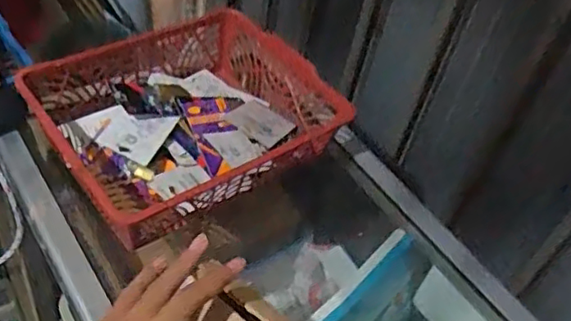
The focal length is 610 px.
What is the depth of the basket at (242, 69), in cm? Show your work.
Opposite edges: (70, 172), (299, 51)
Real span ~ 28.1 cm
Span in the image = sqrt((299 - 70)**2 + (172 - 51)**2) = 259 px
Depth = focal length * real span / span in the image = 610 * 28.1 / 259 = 66.2 cm
